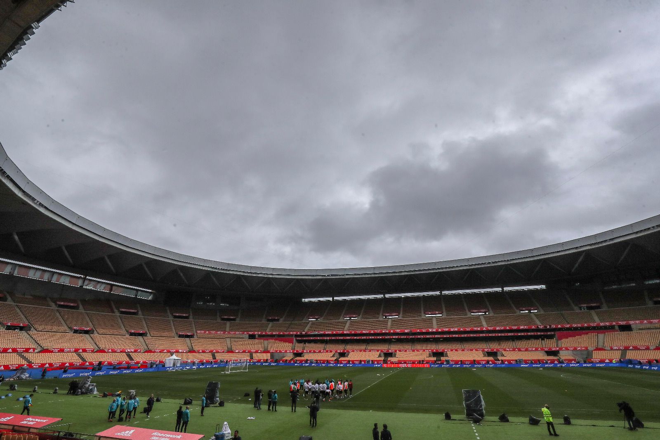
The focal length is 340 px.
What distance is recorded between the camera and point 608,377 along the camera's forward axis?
3225 centimetres

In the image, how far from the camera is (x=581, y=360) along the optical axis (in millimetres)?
47906

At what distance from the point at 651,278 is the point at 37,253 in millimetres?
94935

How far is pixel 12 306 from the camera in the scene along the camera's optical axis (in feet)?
157

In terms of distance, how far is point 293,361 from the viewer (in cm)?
5775

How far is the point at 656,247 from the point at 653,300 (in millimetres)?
11718

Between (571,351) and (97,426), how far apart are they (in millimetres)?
60133

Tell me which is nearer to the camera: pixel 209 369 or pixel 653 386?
pixel 653 386

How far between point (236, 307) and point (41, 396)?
57.3 m

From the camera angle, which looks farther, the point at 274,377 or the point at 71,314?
the point at 71,314

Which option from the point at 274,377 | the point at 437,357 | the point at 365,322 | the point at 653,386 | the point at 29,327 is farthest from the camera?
the point at 365,322

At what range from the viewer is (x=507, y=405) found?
2027 cm

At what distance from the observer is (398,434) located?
14.4 meters

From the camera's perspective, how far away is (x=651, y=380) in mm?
29453

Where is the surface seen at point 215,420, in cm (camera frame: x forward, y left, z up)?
(1681, 556, -976)

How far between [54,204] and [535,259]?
65.6 metres

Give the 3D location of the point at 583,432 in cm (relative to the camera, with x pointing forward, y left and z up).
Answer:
(1402, -1028, -864)

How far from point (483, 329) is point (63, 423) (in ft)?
194

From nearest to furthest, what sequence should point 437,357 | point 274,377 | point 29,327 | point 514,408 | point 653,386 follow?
1. point 514,408
2. point 653,386
3. point 274,377
4. point 29,327
5. point 437,357

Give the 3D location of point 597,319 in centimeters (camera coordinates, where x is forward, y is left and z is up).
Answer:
(5500, -4265, -1582)

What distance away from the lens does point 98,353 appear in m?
47.9

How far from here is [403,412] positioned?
1859 centimetres

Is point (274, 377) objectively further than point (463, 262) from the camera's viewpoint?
No
